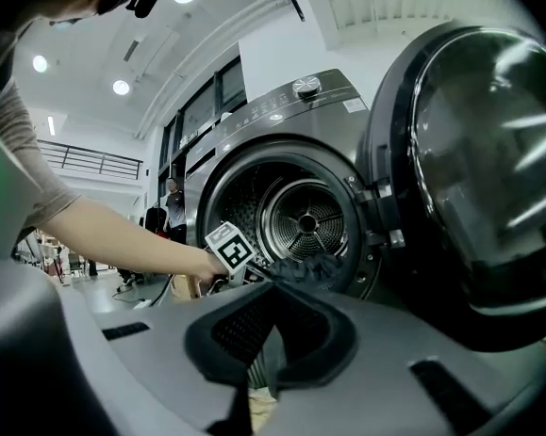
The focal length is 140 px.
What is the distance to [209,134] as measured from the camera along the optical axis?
40.2 centimetres

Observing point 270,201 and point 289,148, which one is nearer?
point 289,148

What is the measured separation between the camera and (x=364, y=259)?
0.723ft

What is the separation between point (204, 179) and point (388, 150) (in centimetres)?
43.9

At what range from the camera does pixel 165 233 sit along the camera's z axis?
264.9cm

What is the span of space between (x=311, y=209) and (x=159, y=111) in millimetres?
5605

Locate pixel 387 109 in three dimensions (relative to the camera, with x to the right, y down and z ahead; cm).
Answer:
(15.3, -14.4, 13.0)

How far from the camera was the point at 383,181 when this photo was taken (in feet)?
0.536

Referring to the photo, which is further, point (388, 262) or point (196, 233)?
point (196, 233)

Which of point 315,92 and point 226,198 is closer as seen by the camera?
point 315,92

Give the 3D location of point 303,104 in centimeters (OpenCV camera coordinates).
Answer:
(6.7, -25.3, 26.0)

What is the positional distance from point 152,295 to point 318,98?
88.67 inches

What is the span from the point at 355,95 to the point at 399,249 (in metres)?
0.306

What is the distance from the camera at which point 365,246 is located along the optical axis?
22.0cm

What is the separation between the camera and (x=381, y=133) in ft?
0.475

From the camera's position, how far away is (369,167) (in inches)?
6.80

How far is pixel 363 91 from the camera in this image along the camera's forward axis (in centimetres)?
21.3
